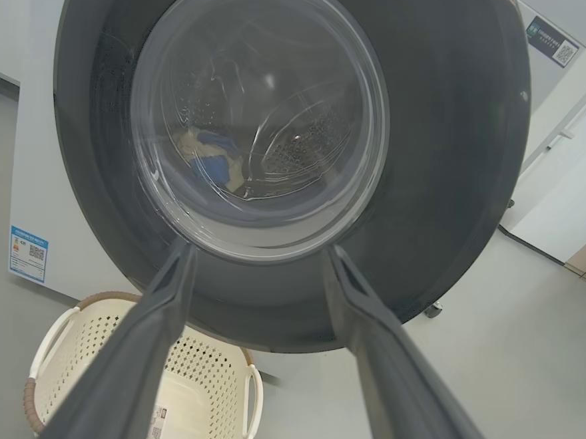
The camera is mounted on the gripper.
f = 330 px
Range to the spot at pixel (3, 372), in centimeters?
46.1 cm

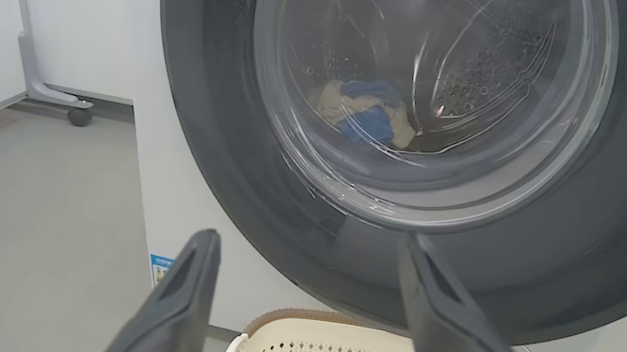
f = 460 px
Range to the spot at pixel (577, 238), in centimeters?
42.4 cm

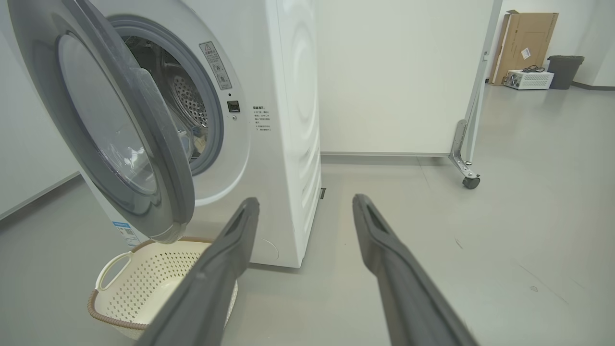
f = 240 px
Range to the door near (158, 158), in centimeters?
30.6 cm

